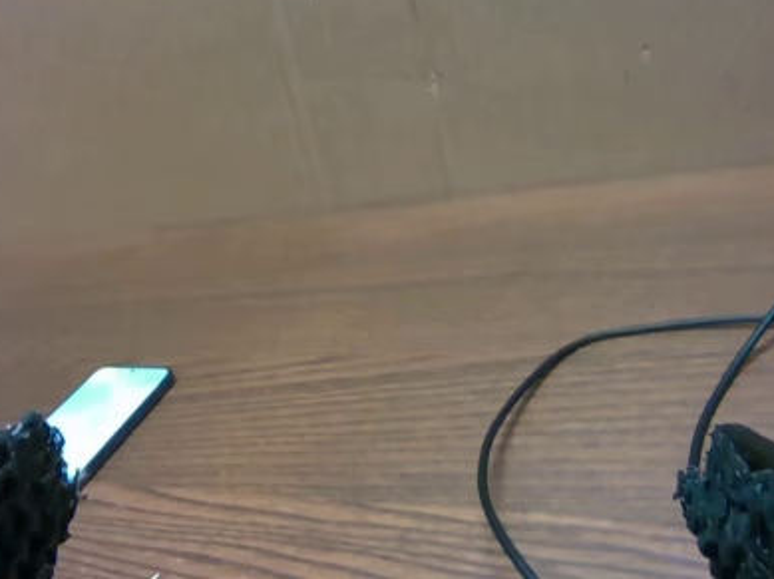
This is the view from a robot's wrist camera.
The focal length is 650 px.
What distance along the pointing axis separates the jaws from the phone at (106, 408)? 0.277 meters
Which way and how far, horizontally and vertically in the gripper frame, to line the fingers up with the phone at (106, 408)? 0.201 meters to the left / 0.234 meters down
